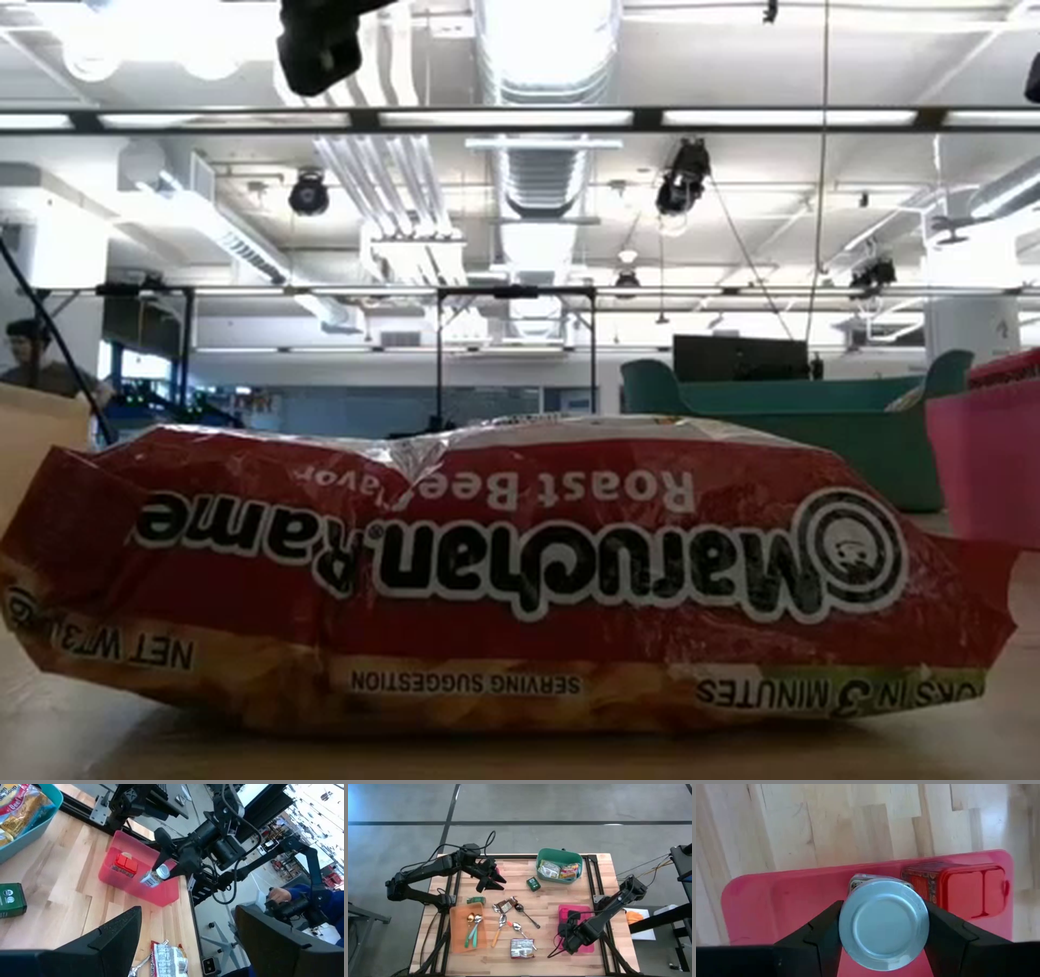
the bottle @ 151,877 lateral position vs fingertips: 7.2 centimetres to the left
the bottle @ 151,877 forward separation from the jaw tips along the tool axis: 36.5 centimetres
